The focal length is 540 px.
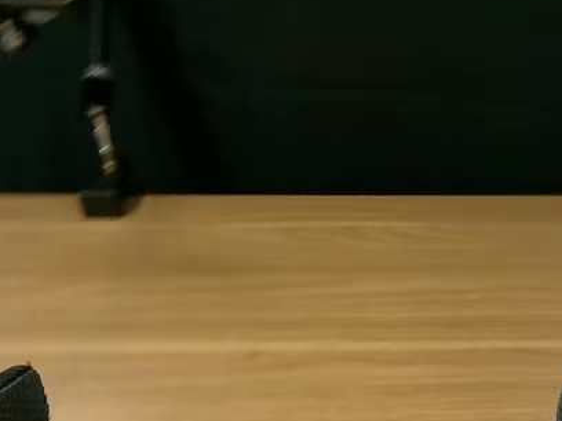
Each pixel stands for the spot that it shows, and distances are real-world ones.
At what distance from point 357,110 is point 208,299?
334mm

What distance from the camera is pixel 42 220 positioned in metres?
0.617

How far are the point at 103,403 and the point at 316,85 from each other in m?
0.449

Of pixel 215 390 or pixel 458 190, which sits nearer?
pixel 215 390

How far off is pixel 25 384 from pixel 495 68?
67.1cm

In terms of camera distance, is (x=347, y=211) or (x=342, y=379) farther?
(x=347, y=211)

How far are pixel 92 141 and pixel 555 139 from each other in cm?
63.3

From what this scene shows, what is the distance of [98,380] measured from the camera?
0.433 m

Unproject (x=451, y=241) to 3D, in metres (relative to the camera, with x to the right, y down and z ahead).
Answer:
(0.182, 0.033, 0.565)

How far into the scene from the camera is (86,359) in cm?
45.0

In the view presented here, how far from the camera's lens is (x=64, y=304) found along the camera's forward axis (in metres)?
0.505

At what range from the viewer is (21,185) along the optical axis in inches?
32.28

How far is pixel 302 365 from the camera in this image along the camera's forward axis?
43.8 centimetres

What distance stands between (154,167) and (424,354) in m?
0.484

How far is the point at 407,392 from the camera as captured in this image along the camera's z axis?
0.413m

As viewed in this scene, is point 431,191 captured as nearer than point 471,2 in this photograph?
No

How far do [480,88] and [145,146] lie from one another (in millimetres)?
457

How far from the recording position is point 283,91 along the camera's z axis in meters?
0.695

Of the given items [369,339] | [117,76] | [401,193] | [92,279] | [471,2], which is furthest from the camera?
[401,193]

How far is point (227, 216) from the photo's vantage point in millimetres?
613

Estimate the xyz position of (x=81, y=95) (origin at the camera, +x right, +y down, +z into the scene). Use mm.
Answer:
(-219, -127, 594)

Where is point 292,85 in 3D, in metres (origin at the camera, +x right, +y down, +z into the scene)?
(0.015, -0.161, 0.689)

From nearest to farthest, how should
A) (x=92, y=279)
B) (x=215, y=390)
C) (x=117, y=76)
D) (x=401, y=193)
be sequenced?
(x=215, y=390) → (x=92, y=279) → (x=117, y=76) → (x=401, y=193)
